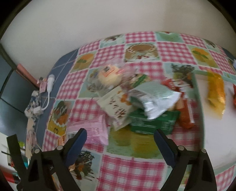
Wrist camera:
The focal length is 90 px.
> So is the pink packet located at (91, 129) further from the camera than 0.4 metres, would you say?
No
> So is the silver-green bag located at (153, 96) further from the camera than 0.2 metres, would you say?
No
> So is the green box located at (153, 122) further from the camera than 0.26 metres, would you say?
No
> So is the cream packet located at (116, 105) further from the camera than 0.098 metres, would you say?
Yes
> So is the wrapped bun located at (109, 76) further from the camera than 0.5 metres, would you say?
No
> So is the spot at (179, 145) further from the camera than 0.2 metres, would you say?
No
